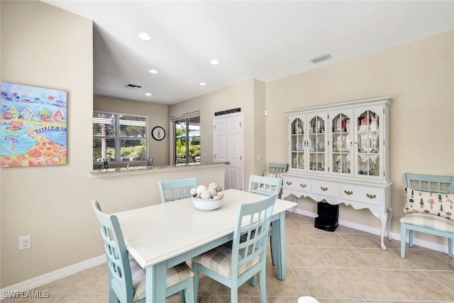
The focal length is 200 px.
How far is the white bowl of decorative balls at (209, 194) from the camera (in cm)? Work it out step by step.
Edges: (190, 193), (223, 193)
True size ~ 28.6 cm
Apparent size = 223 - 190 = 33 px
Distance from the camera = focal length * true size / apparent size = 200 * 28.6 / 33 = 173.3 cm
